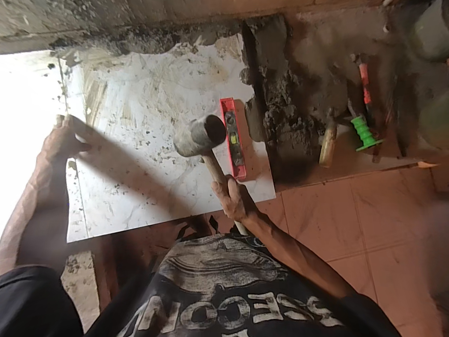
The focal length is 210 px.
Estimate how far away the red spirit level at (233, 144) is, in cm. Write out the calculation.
Edge pixels: (226, 98), (240, 180)
Physical span ≈ 23.0 cm
Apparent span = √((240 - 226)² + (180 - 98)²) = 83 px
Depth = focal length × physical span / apparent span = 210 × 23.0 / 83 = 58.2 cm
